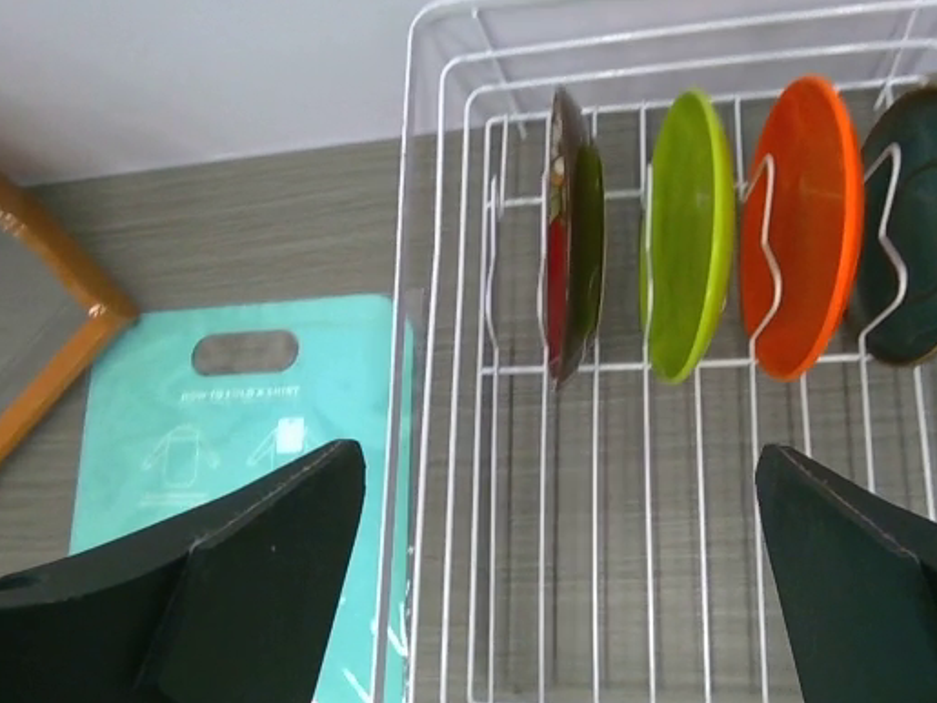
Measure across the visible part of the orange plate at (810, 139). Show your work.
Physical size ≈ 14.3 cm
Opposite edges: (786, 380), (817, 77)
Size in pixels = sqrt((817 - 786)^2 + (380 - 77)^2) = 305 px
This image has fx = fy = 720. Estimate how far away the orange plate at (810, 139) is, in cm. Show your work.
Depth = focal length * physical size / size in pixels = 720 * 14.3 / 305 = 33.8 cm
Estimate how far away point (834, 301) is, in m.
0.304
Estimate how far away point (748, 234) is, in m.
0.416
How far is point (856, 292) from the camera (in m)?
0.402
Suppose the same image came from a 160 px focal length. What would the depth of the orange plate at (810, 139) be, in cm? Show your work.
Depth = focal length * physical size / size in pixels = 160 * 14.3 / 305 = 7.5 cm
